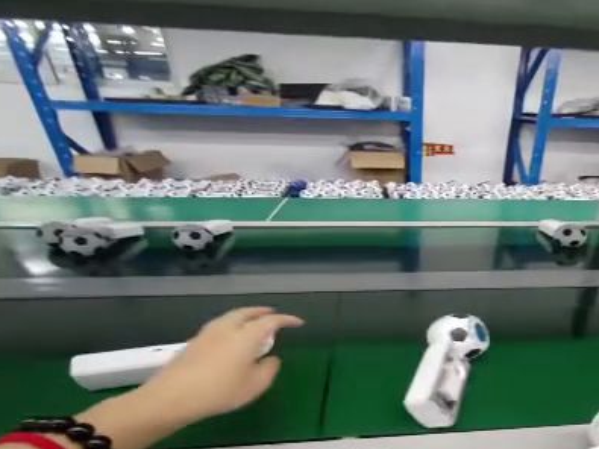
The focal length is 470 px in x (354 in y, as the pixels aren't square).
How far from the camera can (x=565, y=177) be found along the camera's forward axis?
3039 millimetres

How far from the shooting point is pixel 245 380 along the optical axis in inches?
13.30

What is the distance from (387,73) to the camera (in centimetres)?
308.2

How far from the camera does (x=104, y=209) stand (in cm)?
456.4

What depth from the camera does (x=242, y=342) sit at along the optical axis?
0.372 meters
